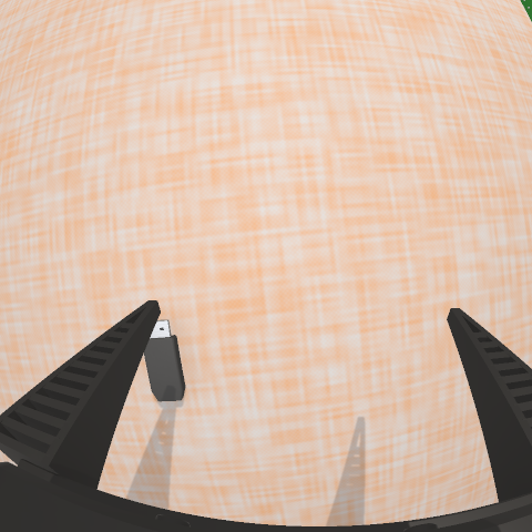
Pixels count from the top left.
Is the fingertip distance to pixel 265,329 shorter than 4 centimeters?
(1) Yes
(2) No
2
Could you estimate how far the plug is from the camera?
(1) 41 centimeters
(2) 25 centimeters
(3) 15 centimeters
3
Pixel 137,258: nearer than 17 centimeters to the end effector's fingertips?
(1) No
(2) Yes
2
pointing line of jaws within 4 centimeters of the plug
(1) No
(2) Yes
1
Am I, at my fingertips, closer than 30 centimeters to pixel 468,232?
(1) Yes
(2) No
1
